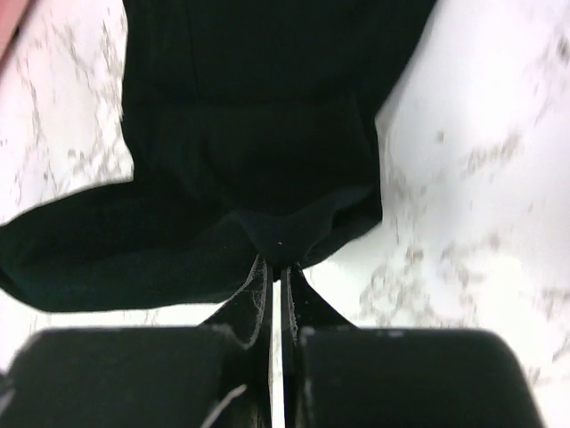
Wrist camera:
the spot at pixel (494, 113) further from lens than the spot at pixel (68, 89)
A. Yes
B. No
B. No
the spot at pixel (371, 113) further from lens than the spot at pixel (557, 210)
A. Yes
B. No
A. Yes
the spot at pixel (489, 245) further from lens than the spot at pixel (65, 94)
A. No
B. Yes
A. No
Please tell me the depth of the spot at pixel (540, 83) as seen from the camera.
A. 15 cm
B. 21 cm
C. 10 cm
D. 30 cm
B. 21 cm
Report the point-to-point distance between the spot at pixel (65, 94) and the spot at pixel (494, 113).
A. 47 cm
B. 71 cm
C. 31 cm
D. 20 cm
A. 47 cm
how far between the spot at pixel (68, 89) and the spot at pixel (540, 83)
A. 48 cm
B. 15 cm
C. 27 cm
A. 48 cm
